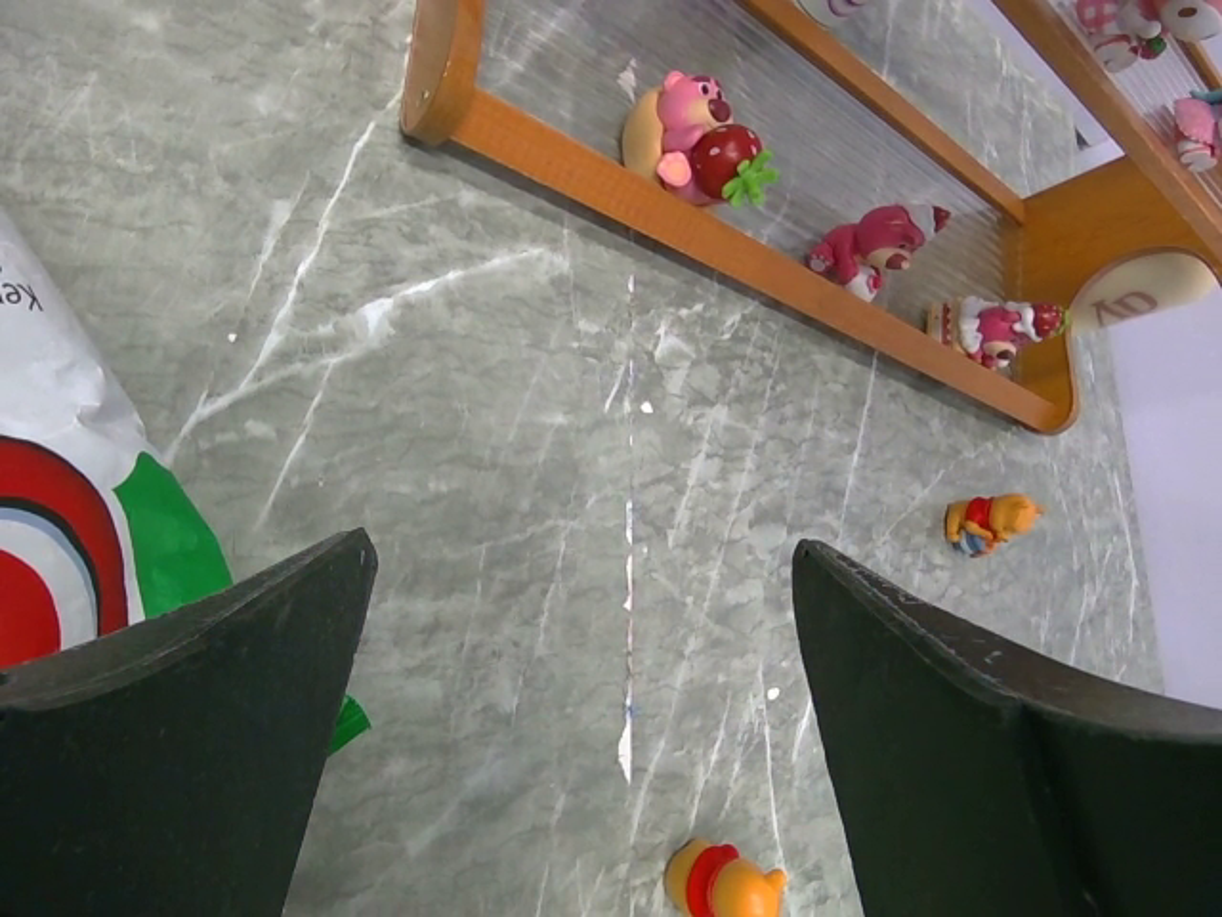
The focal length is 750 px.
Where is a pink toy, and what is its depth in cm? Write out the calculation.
Pixel: (854, 253)
Endpoints: (861, 219), (906, 268)
Size in the image = sqrt((906 - 861)^2 + (268 - 219)^2) = 67 px
Physical size: about 3.5 cm
Depth = focal length * physical size / size in the image = 750 * 3.5 / 67 = 39.2 cm
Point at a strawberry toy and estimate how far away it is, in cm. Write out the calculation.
Pixel: (732, 170)
Endpoints: (703, 137), (762, 196)
Size in the image = sqrt((762 - 703)^2 + (196 - 137)^2) = 83 px
Physical size: about 3.5 cm
Depth = focal length * physical size / size in the image = 750 * 3.5 / 83 = 31.6 cm
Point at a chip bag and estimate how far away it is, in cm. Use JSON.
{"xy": [107, 549], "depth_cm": 14.0}
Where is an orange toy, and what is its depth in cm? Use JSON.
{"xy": [711, 879], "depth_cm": 26.8}
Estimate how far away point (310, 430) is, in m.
0.23
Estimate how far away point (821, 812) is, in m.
0.35
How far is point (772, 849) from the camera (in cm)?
32.3
